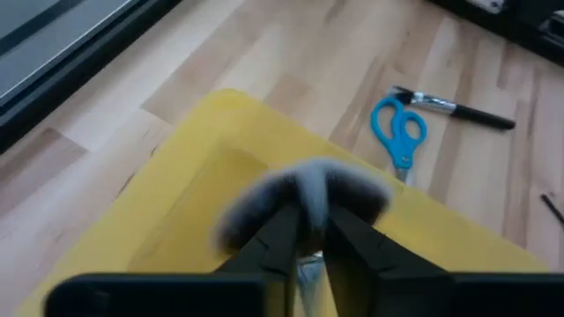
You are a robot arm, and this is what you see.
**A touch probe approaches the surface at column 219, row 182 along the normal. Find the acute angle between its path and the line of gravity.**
1 deg

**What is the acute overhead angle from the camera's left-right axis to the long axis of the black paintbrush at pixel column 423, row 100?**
14 deg

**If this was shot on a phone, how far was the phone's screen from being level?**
26 deg

